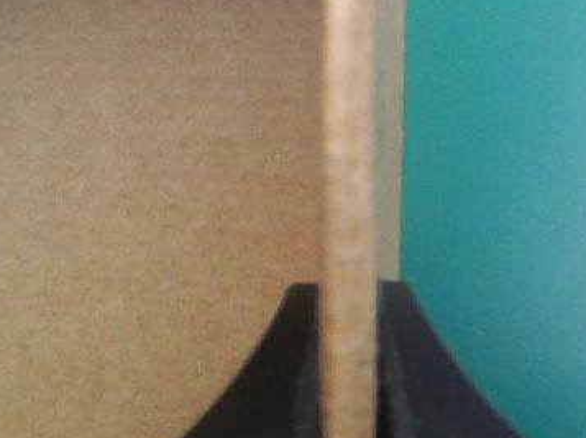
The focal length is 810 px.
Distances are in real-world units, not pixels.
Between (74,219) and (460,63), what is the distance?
1.055 feet

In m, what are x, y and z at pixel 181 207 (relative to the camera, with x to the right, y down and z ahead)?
(-0.023, -0.003, 0.171)

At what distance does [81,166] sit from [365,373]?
0.342 ft

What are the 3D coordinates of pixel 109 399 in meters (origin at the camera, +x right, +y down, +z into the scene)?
(-0.039, 0.038, 0.182)

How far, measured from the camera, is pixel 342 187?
0.08m

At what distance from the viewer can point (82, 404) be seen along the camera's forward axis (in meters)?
0.18

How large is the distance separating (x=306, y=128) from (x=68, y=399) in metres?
0.08

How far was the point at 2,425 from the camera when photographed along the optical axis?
0.18 m

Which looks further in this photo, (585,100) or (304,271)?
(585,100)

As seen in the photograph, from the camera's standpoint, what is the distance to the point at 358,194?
77 millimetres

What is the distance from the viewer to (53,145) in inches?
6.80

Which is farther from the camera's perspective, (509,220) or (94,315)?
(509,220)

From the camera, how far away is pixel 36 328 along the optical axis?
180mm

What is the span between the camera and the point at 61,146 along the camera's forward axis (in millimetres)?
173

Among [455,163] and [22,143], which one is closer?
[22,143]

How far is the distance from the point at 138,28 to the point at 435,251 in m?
0.28

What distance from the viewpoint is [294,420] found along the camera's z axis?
0.08m

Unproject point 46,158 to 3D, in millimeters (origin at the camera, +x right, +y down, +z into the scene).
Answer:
(-51, -13, 173)

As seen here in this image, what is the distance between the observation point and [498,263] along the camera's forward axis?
401mm

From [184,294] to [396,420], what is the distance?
0.10 metres

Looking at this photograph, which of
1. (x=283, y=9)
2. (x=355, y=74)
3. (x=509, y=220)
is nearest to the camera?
(x=355, y=74)

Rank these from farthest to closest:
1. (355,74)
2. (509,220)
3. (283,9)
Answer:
(509,220)
(283,9)
(355,74)

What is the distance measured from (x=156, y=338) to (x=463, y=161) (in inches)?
11.16
